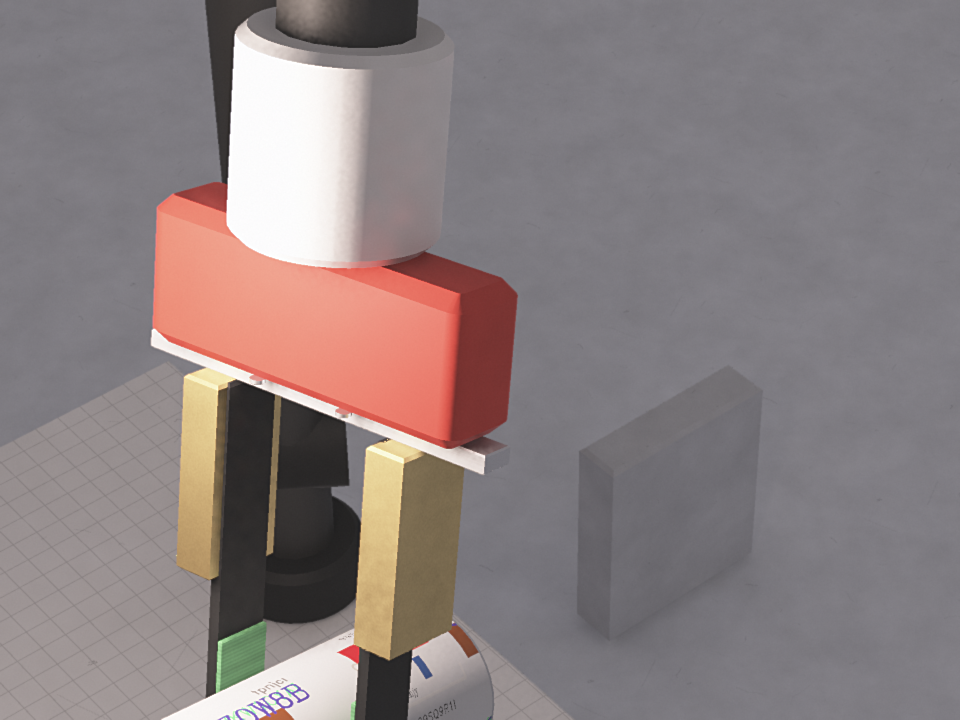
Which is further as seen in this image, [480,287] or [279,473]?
[279,473]

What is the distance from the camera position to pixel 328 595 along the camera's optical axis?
1.44 meters

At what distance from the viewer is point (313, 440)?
1.39 metres

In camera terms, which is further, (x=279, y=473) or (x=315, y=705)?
(x=279, y=473)

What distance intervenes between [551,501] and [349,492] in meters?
0.19

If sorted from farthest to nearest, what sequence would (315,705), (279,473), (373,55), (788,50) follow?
1. (788,50)
2. (279,473)
3. (315,705)
4. (373,55)

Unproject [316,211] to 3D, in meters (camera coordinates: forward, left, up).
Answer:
(0.808, 0.046, 0.041)

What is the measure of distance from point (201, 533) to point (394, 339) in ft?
0.36

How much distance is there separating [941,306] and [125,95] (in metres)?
0.95

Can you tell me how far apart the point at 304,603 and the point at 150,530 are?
0.366 feet

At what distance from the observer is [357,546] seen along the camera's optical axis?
1.45 meters

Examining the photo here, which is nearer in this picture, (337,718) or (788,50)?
(337,718)

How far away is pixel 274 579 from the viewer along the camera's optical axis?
1.43 meters

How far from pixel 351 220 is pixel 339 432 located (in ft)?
1.92

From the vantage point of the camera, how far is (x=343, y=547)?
1.45 m

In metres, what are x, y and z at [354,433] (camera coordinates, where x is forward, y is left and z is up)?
(2.831, 0.123, -0.072)

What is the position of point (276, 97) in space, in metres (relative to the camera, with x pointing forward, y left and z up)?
(0.802, 0.056, 0.073)

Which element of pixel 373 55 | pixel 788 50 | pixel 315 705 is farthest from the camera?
pixel 788 50

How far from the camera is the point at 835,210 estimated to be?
308.6 cm

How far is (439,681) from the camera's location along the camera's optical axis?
3.009 ft

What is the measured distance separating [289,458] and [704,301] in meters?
1.62

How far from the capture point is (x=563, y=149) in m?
3.17

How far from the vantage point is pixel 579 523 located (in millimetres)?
2562
